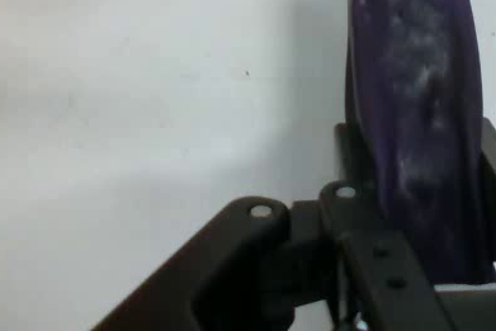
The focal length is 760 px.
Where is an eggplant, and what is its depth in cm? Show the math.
Position in the image: (412, 52)
Endpoints: (349, 32), (473, 23)
Apparent span = √((473 − 349)² + (32 − 23)²) = 124 px
Actual span ≈ 2.7 cm
Distance from the camera = focal length × actual span ÷ apparent span = 760 × 2.7 ÷ 124 = 16.5 cm
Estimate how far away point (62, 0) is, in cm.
22.2
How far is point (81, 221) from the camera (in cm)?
21.1
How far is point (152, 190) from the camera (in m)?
0.21
